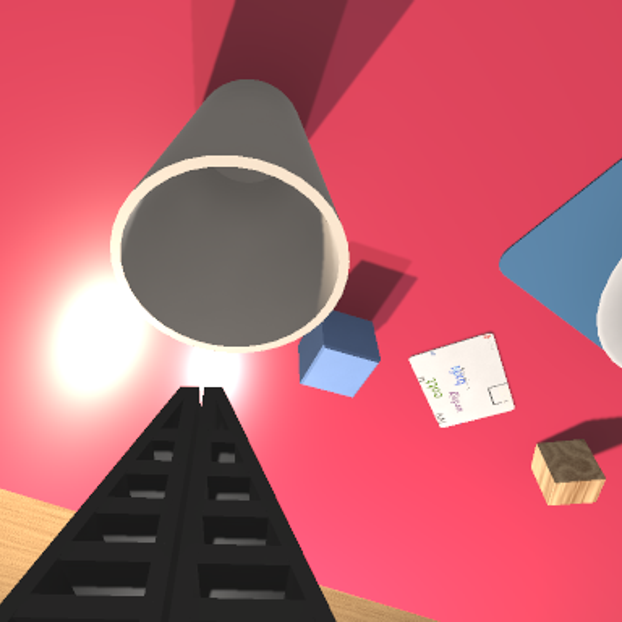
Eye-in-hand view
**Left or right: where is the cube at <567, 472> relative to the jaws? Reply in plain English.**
With the gripper as reference, the cube at <567, 472> sits to the right.

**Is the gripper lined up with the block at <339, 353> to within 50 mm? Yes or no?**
No.

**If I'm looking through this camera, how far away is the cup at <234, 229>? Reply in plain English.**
The estimated depth of the cup at <234, 229> from the camera is 212 mm.

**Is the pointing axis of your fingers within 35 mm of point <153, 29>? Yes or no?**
No.

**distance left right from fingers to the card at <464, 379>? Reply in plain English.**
Seen from the wrist camera, the card at <464, 379> is offset from the fingertips by 154 mm to the right.

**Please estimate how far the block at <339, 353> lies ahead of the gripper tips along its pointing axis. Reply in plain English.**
To be level with the block at <339, 353>, the gripper must still advance 121 mm.

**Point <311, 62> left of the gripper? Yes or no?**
No.

